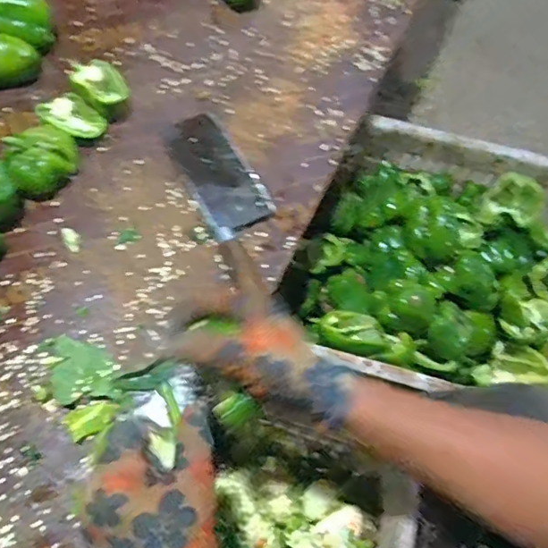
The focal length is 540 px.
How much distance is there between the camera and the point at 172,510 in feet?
1.013

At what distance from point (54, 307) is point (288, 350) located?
26.1 cm

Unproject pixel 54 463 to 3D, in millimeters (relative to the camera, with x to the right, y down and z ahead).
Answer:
(-186, 160, 441)

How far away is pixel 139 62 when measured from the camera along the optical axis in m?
0.621

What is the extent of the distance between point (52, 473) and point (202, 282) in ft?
0.707

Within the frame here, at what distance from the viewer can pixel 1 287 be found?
1.639ft

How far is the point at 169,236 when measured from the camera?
542 mm

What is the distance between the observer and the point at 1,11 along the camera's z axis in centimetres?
57.2

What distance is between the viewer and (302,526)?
0.534m

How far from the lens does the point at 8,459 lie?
1.434ft

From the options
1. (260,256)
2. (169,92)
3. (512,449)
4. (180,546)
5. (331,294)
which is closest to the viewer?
(180,546)

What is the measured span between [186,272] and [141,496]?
257 millimetres

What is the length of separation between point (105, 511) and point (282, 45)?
55.8 centimetres

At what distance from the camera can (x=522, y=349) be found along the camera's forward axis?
75.0cm

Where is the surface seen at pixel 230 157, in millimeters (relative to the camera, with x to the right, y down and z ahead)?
(-49, -125, 582)

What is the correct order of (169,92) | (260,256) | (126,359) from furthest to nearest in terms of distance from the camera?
1. (169,92)
2. (260,256)
3. (126,359)

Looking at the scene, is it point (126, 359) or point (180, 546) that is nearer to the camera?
point (180, 546)

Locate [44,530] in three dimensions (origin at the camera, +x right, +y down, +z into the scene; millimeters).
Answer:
(-186, 207, 419)

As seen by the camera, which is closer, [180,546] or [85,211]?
[180,546]

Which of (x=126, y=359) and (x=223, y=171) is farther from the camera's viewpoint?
(x=223, y=171)

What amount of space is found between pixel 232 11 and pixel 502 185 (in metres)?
0.436

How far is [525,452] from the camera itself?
0.346 meters

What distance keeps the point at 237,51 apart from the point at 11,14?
254 mm
